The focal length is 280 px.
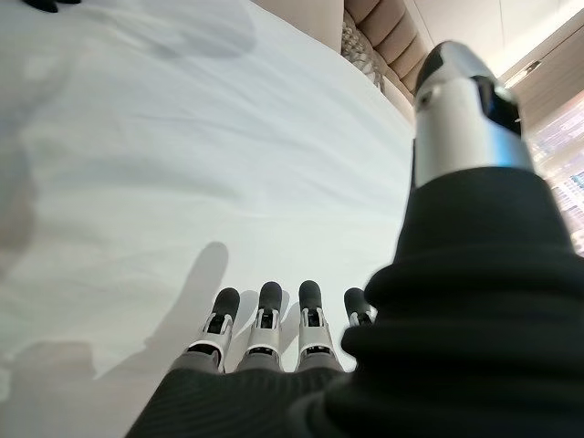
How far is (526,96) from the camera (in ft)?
7.511

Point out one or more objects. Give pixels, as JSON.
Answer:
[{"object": "padded headboard", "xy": [383, 36]}]
